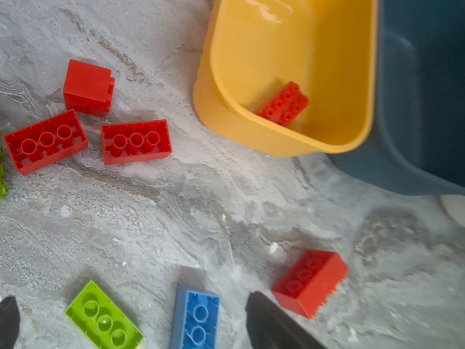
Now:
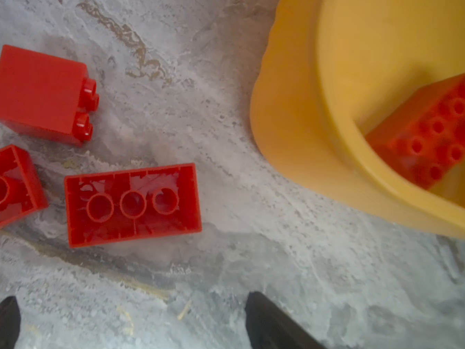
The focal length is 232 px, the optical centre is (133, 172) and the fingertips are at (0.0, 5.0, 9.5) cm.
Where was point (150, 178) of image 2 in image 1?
[144, 126]
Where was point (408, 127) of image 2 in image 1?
[266, 104]
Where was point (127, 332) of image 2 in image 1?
[134, 219]
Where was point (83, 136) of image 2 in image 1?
[108, 108]
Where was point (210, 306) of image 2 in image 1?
[180, 203]
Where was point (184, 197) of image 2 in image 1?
[162, 136]
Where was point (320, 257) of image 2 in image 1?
[236, 176]
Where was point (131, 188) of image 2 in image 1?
[135, 132]
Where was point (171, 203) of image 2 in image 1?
[155, 139]
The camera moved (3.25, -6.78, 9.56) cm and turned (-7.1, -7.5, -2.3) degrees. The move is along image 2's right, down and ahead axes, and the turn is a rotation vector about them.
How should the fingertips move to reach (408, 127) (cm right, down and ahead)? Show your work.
Match in image 1: (266, 104)
Lens distortion: small
With the camera's turn undone = (266, 104) rotated by (7.1, 7.5, 2.3) degrees = (321, 70)
Disparity in x = 321 − 408 = -87 px
Pixels from centre = 321 − 133 = 188 px
Depth = (focal length × move right − pixels from centre × move ahead) / disparity = (232 × 3.25 − 188 × 9.56) / (-87) = (754 − 1797.28) / (-87) = -1043.28 / (-87) = 12.0 cm
Right of the camera ≈ 14.3 cm
Down from the camera ≈ -2.2 cm
Offset = (right, down, depth) − fingertips = (14.3, -2.2, 12.0) − (0.0, 5.0, 9.5) = (14.3, -7.2, 2.5) cm
If I closed now, would that point be between the fingertips? no
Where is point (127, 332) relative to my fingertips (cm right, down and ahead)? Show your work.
Match in image 1: (134, 219)
Lens distortion: small
With the camera's turn undone = (134, 219) rotated by (7.1, 7.5, 2.3) degrees = (163, 191)
Disparity in y = 191 − 332 = -141 px
Pixels from centre = 191 − 172 = 19 px
Depth = (focal length × move down − pixels from centre × move ahead) / disparity = (232 × (-6.78) − 19 × 9.56) / (-141) = (-1572.96 − 181.64) / (-141) = -1754.6 / (-141) = 12.4 cm
Right of the camera ≈ -0.3 cm
Down from the camera ≈ 8.0 cm
Offset = (right, down, depth) − fingertips = (-0.3, 8.0, 12.4) − (0.0, 5.0, 9.5) = (-0.3, 3.0, 2.9) cm
If I closed now, would that point be between the fingertips? no
